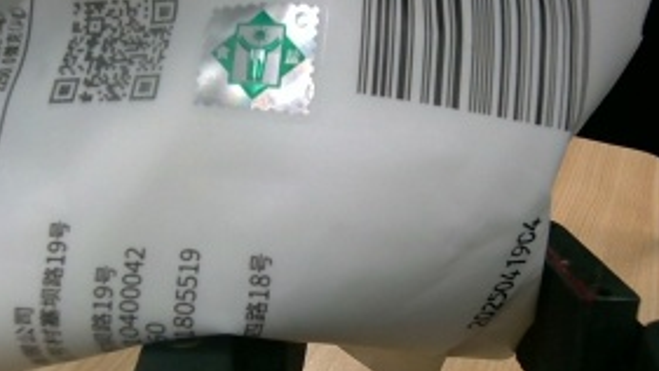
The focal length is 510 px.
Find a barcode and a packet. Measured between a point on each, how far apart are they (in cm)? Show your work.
Barcode: at (474, 17), depth ≈ 6.6 cm
Packet: at (223, 137), depth ≈ 6.3 cm
Gap across the image ≈ 3.6 cm
Depth gap = 6.6 - 6.3 = 0.3 cm
Straight-line distance = sqrt(gap across the image^2 + depth gap^2) = sqrt(3.6^2 + 0.3^2) = 3.6 cm
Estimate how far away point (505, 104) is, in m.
0.066
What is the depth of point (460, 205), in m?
0.066
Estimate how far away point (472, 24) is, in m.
0.066
